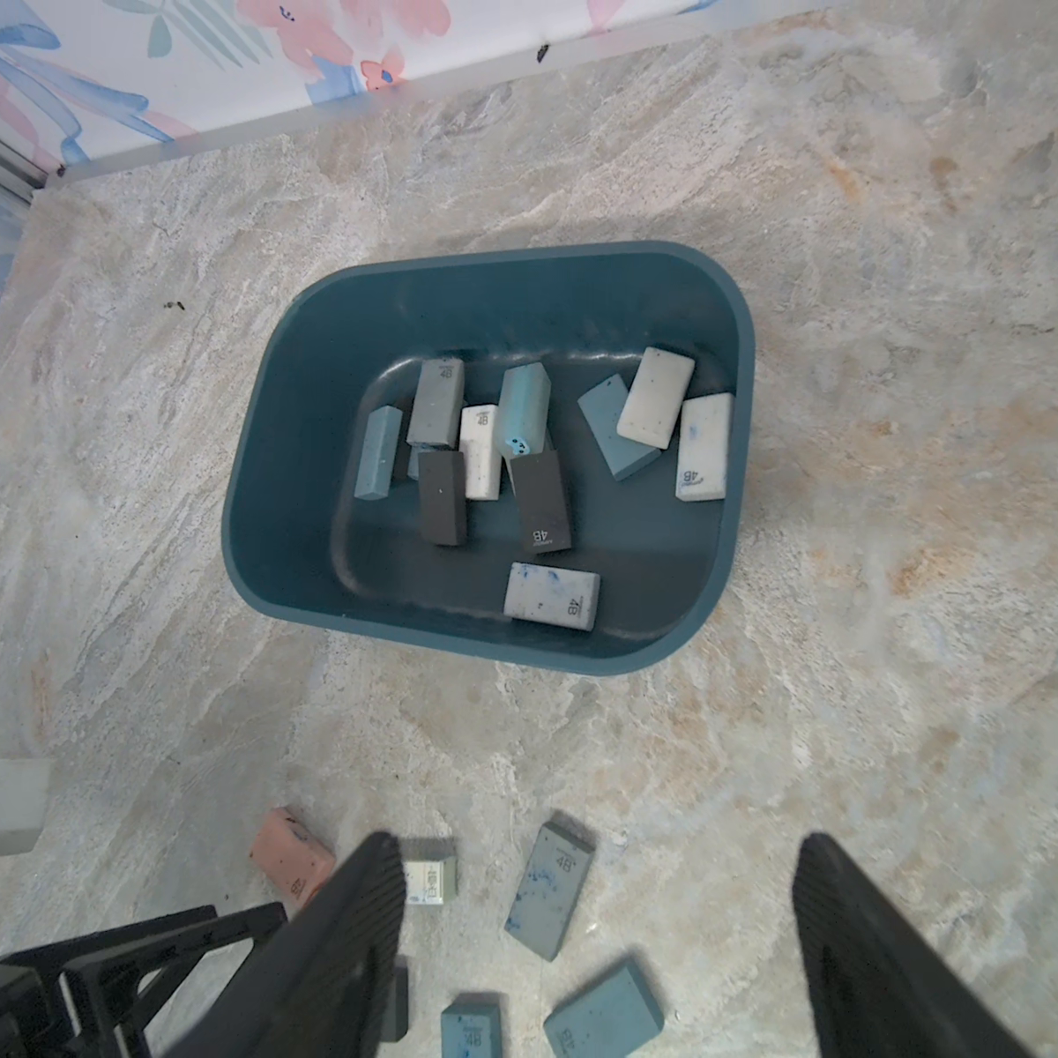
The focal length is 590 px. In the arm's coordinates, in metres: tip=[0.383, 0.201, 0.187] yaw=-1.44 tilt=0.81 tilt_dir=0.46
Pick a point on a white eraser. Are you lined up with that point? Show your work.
White eraser: at (661, 376)
Where the gripper would land if it went straight down: (733, 778)
Offset right in the image ≈ -0.022 m
Offset up in the image ≈ 0.166 m
Image right, in the arm's axes = (cos(yaw), sin(yaw)) = (cos(-1.44), sin(-1.44)) = (0.130, -0.991)
Image up, in the arm's axes = (-sin(yaw), cos(yaw)) = (0.991, 0.130)
Move = offset right × image right + offset up × image up = -0.022 × (0.130, -0.991) + 0.166 × (0.991, 0.130) = (0.162, 0.043) m
New position = tip + move = (0.383, 0.201) + (0.162, 0.043) = (0.545, 0.244) m
Distance to move = √(0.162² + 0.043²) = 0.168 m
Lined up (within 0.02 m)? 0.168 ≥ 0.02, so no
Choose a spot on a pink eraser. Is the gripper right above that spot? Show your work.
Pink eraser: at (291, 853)
Where the gripper would land if it went straight down: (733, 778)
Offset right in the image ≈ -0.219 m
Offset up in the image ≈ -0.040 m
Image right, in the arm's axes = (cos(yaw), sin(yaw)) = (cos(-1.44), sin(-1.44)) = (0.130, -0.991)
Image up, in the arm's axes = (-sin(yaw), cos(yaw)) = (0.991, 0.130)
Move = offset right × image right + offset up × image up = -0.219 × (0.130, -0.991) + (-0.040) × (0.991, 0.130) = (-0.068, 0.212) m
New position = tip + move = (0.383, 0.201) + (-0.068, 0.212) = (0.315, 0.413) m
Distance to move = √((-0.068)² + 0.212²) = 0.223 m
Lined up (within 0.02 m)? 0.223 ≥ 0.02, so no
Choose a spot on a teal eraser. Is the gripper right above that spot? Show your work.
Teal eraser: at (526, 387)
Where the gripper would land if it went straight down: (733, 778)
Offset right in the image ≈ -0.086 m
Offset up in the image ≈ 0.166 m
Image right, in the arm's axes = (cos(yaw), sin(yaw)) = (cos(-1.44), sin(-1.44)) = (0.130, -0.991)
Image up, in the arm's axes = (-sin(yaw), cos(yaw)) = (0.991, 0.130)
Move = offset right × image right + offset up × image up = -0.086 × (0.130, -0.991) + 0.166 × (0.991, 0.130) = (0.153, 0.107) m
New position = tip + move = (0.383, 0.201) + (0.153, 0.107) = (0.536, 0.308) m
Distance to move = √(0.153² + 0.107²) = 0.187 m
Lined up (within 0.02 m)? 0.187 ≥ 0.02, so no
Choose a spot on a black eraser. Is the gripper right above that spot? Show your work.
Black eraser: at (438, 465)
Where the gripper would land if it went straight down: (733, 778)
Offset right in the image ≈ -0.134 m
Offset up in the image ≈ 0.136 m
Image right, in the arm's axes = (cos(yaw), sin(yaw)) = (cos(-1.44), sin(-1.44)) = (0.130, -0.991)
Image up, in the arm's axes = (-sin(yaw), cos(yaw)) = (0.991, 0.130)
Move = offset right × image right + offset up × image up = -0.134 × (0.130, -0.991) + 0.136 × (0.991, 0.130) = (0.117, 0.150) m
New position = tip + move = (0.383, 0.201) + (0.117, 0.150) = (0.500, 0.351) m
Distance to move = √(0.117² + 0.150²) = 0.190 m
Lined up (within 0.02 m)? 0.190 ≥ 0.02, so no
